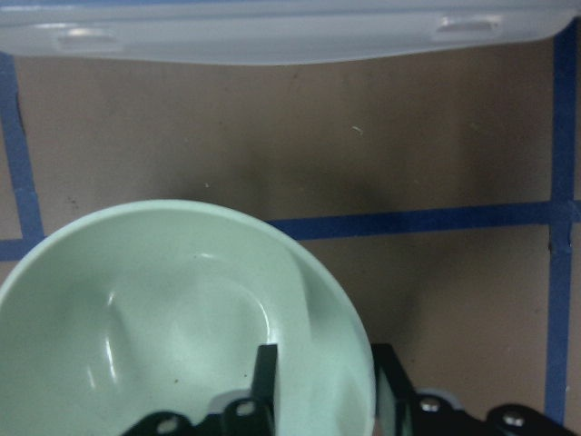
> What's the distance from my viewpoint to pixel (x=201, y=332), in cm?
Approximately 19 cm.
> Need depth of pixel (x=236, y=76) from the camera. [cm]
Close to 18 cm.
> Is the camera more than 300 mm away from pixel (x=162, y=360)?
No
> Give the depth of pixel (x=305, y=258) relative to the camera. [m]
0.14 m or so.
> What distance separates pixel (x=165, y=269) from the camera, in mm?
I'd estimate 177 mm.
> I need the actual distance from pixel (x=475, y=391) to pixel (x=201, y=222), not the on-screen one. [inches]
My estimate is 6 in.
